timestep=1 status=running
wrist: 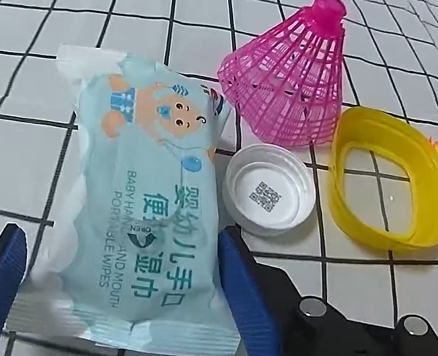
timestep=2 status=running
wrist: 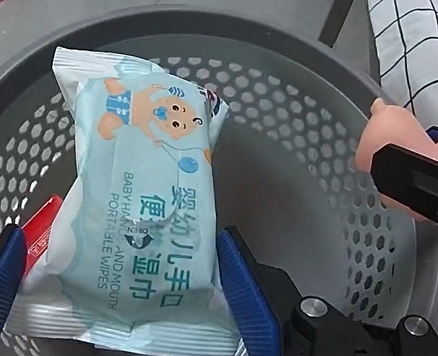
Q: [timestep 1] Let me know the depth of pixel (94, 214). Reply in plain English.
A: 100 millimetres, roughly.
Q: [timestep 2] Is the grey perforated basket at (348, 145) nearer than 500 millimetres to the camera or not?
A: Yes
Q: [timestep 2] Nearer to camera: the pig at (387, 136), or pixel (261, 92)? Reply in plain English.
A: The pig at (387, 136).
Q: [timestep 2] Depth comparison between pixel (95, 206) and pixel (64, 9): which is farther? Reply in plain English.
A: Pixel (64, 9) sits farther back.
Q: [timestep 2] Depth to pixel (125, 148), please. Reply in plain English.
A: The camera is 111 millimetres from pixel (125, 148).
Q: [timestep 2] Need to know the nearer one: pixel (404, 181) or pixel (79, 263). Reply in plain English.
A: Pixel (79, 263) is closer to the camera.
